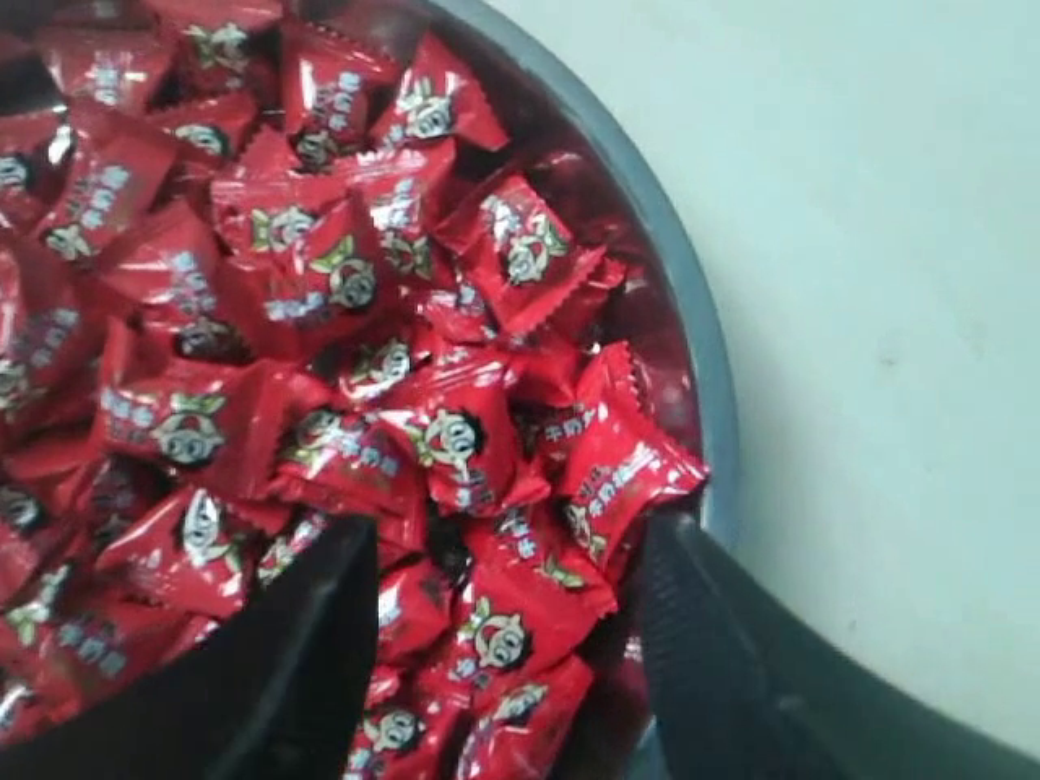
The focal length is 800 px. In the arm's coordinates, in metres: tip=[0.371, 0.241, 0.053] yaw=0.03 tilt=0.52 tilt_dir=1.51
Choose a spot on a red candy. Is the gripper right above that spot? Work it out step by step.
Red candy: pixel (439, 104)
Where the gripper would land: (495, 542)
Error right in the picture ≈ -0.015 m
Error up in the picture ≈ 0.097 m
Picture right, in the arm's axes = (cos(yaw), sin(yaw)) = (cos(0.03), sin(0.03)) = (1.000, 0.030)
Picture up, in the arm's axes = (-sin(yaw), cos(yaw)) = (-0.030, 1.000)
Move = error right × picture right + error up × picture up = -0.015 × (1.000, 0.030) + 0.097 × (-0.030, 1.000) = (-0.018, 0.097) m
New position = tip + move = (0.371, 0.241) + (-0.018, 0.097) = (0.353, 0.338) m
Distance to move = √((-0.018)² + 0.097²) = 0.099 m
Lined up (within 0.02 m)? 0.099 ≥ 0.02, so no
